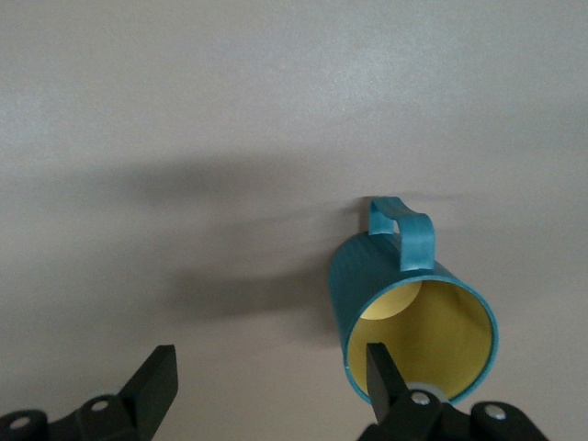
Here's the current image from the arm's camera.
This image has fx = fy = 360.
When adding a border on one side to centre the handle at [387, 210], which side gets the border, left or right?
Answer: right
If this image is rotated 90 degrees clockwise, would the cup at [397, 299] end up above or below the gripper?
Answer: below
Does the left half of the photo contain more or less of the cup at [397, 299] than the right half?
Answer: less
Reading the picture upward from its lower edge, which comes last, the cup at [397, 299] or the handle at [387, 210]?
Answer: the handle
If the gripper visits the handle at [387, 210] and then comes home, is the homeward part of the trip rightward as seen from the wrist camera?
Answer: no
